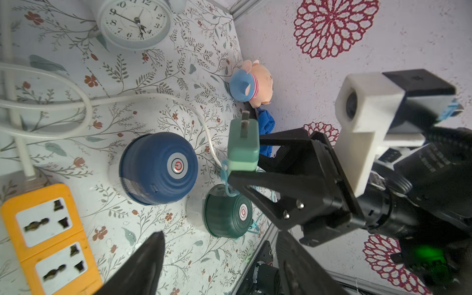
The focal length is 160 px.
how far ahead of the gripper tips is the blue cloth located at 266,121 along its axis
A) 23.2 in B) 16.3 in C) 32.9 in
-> B
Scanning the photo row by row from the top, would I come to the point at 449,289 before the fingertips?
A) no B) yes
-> A
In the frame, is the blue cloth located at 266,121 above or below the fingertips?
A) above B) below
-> A
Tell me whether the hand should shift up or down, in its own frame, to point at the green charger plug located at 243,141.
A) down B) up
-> B
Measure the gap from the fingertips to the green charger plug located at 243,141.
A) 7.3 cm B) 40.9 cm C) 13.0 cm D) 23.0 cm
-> A
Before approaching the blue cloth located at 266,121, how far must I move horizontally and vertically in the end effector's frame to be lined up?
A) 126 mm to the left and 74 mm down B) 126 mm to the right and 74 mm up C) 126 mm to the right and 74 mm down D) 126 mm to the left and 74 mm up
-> C
